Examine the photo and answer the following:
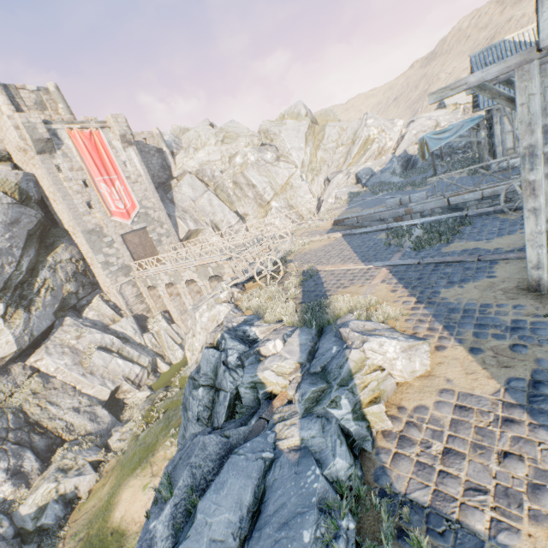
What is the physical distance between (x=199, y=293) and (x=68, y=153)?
53.5ft

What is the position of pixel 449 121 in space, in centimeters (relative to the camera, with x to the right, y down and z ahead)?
(1841, -1599, 2867)

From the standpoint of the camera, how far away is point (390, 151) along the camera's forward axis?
30.1m

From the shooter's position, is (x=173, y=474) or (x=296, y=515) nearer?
(x=296, y=515)

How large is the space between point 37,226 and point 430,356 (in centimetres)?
2880

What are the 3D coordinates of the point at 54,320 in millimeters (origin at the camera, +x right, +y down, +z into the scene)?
(-17221, 3659, 21484)

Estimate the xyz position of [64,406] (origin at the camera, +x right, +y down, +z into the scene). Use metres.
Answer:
(-14.65, 9.26, 19.17)

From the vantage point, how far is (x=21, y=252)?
20594 mm

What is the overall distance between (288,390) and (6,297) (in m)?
23.6

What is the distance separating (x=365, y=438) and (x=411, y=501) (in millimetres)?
829

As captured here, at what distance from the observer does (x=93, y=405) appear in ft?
65.9

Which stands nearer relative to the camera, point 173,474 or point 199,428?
point 173,474

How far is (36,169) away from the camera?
22719 mm

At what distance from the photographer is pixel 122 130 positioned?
27125 mm

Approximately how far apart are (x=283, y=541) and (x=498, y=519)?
81.8 inches

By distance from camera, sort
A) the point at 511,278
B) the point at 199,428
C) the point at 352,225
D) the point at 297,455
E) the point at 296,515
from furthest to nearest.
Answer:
the point at 352,225, the point at 199,428, the point at 511,278, the point at 297,455, the point at 296,515

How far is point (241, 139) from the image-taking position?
37875 mm

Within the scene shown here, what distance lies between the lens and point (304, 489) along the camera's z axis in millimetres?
3143

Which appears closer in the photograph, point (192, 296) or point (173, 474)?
point (173, 474)

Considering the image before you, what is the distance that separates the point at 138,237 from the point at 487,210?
92.5ft

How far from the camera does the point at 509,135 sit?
14922 mm

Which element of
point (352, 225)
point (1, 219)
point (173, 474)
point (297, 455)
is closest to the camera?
point (297, 455)

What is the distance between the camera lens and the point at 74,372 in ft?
67.0
